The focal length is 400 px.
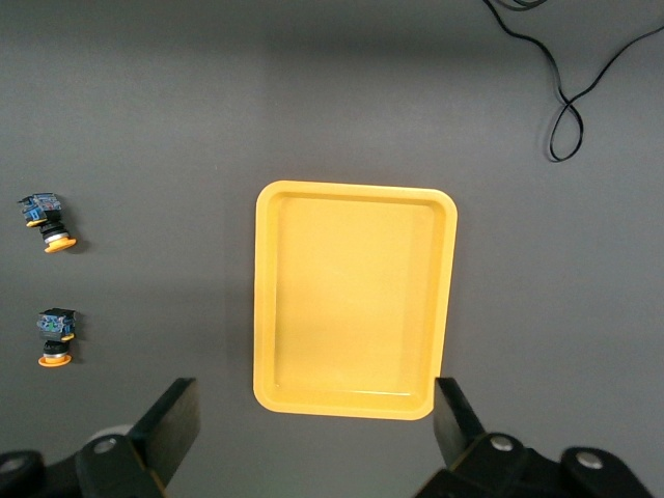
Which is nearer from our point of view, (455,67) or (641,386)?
(455,67)

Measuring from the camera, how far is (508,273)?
22.20 inches

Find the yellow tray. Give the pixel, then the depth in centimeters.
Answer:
(355,300), 57.7 centimeters

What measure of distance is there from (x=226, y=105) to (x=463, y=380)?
51.6 cm

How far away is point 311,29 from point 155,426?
522mm

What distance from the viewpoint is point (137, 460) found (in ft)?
0.324

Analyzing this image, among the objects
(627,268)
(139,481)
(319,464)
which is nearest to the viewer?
(139,481)

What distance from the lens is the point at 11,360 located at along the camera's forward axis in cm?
61.6

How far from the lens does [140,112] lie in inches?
21.27

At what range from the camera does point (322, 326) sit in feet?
1.922

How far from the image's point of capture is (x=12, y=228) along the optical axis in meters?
0.578

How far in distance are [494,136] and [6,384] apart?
0.816 meters

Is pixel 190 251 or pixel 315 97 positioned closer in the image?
pixel 315 97

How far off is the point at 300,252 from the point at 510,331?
0.325 meters

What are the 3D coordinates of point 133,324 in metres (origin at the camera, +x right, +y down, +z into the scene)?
(-0.302, 0.110, 0.597)

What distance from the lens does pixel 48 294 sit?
1.949 ft

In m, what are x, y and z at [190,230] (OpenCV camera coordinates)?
(-0.205, -0.028, 0.568)

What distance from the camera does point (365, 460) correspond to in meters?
0.626
